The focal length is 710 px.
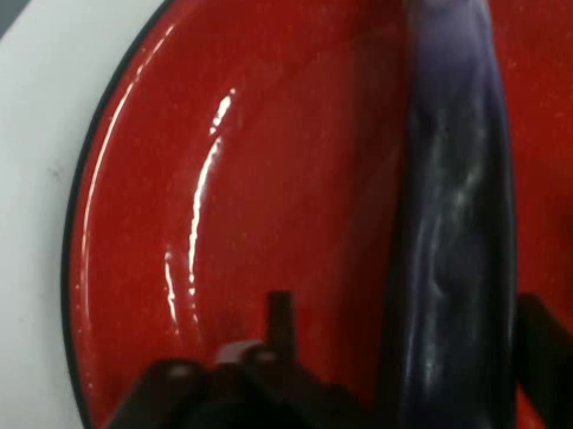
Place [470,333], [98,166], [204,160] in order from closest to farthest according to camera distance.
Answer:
[470,333]
[98,166]
[204,160]

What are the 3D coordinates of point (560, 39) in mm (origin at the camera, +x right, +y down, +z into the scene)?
(90, -58, 236)

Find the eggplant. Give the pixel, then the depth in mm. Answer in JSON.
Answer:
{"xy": [454, 218], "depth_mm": 186}

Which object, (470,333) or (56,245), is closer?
(470,333)

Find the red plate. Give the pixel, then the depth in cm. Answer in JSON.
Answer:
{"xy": [259, 171], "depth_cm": 23.6}

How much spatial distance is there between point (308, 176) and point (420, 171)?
52 mm

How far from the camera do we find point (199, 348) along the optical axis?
0.226 m

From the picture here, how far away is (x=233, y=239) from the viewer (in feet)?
0.763

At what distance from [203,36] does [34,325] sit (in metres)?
0.109

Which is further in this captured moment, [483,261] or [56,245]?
[56,245]

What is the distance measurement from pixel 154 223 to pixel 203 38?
0.199 feet

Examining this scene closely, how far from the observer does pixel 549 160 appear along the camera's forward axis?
0.758 ft

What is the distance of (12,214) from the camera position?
0.245m

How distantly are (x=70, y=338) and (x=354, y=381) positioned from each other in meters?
0.086

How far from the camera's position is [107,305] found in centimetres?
21.0

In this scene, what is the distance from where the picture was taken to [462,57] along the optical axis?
196 mm

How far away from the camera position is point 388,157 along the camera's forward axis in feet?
0.769

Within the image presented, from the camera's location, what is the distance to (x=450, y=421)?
0.577 feet

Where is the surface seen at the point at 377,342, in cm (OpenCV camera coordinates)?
(2.8, 4.0, 22.6)
